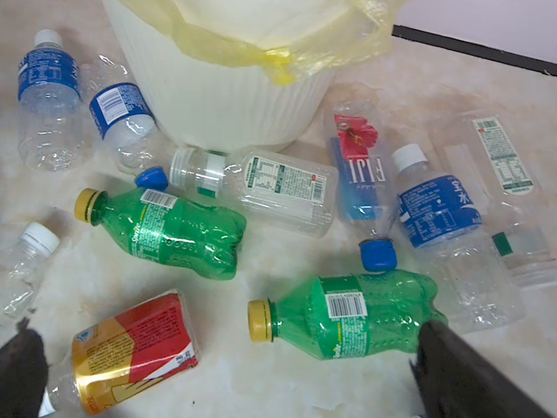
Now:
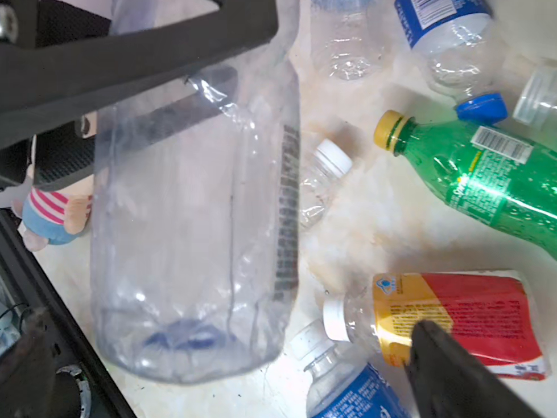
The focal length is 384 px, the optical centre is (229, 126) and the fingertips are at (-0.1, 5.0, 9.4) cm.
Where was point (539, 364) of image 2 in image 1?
[189, 349]
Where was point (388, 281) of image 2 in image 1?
[86, 332]
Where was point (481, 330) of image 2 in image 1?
[153, 339]
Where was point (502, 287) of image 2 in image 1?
[165, 302]
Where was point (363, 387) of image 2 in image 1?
out of view
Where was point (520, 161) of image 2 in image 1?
[170, 207]
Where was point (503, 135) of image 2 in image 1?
[160, 193]
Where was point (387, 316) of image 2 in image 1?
[83, 361]
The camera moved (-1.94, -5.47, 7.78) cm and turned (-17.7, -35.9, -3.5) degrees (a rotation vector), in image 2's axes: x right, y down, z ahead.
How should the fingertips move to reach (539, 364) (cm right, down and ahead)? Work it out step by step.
Same point in image 1: (189, 349)
Lens distortion: small
Corrected for the turn = (189, 349) rotated by (17.7, 35.9, 3.5) degrees = (429, 230)
Shift in y = 230 − 364 = -134 px
Pixels from centre = 230 − 126 = 104 px
Depth = (focal length × move down − pixels from centre × move ahead) / shift = (384 × (-5.47) − 104 × 7.78) / (-134) = (-2100.48 − 809.12) / (-134) = -2909.6 / (-134) = 21.7 cm
Right of the camera ≈ 17.6 cm
Down from the camera ≈ 12.6 cm
Offset = (right, down, depth) − fingertips = (17.6, 12.6, 21.7) − (-0.1, 5.0, 9.4) = (17.7, 7.6, 12.3) cm
Between the fingers? no
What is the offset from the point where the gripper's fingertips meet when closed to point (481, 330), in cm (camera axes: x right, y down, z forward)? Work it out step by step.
Same point in image 1: (153, 339)
Lens distortion: small
Corrected for the turn = (153, 339) rotated by (17.7, 35.9, 3.5) degrees = (393, 212)
Shift in y = 212 − 330 = -118 px
Pixels from centre = 212 − 126 = 86 px
Depth = (focal length × move down − pixels from centre × move ahead) / shift = (384 × (-5.47) − 86 × 7.78) / (-118) = (-2100.48 − 669.08) / (-118) = -2769.56 / (-118) = 23.5 cm
Right of the camera ≈ 15.5 cm
Down from the camera ≈ 11.7 cm
Offset = (right, down, depth) − fingertips = (15.5, 11.7, 23.5) − (-0.1, 5.0, 9.4) = (15.6, 6.7, 14.1) cm
Between the fingers? no
